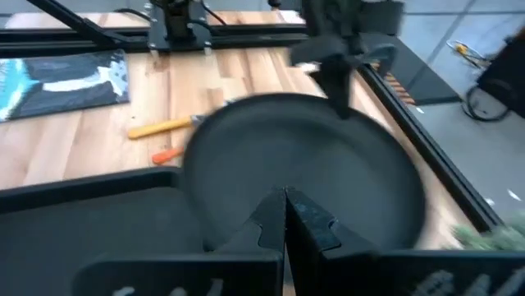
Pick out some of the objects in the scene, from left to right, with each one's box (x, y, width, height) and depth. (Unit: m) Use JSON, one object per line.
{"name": "black tray", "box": [0, 168, 203, 128], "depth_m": 0.298}
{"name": "yellow handled tool", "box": [128, 116, 66, 23], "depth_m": 0.397}
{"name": "orange handled tool", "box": [152, 148, 32, 17], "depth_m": 0.375}
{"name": "green plant", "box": [454, 213, 71, 38], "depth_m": 0.222}

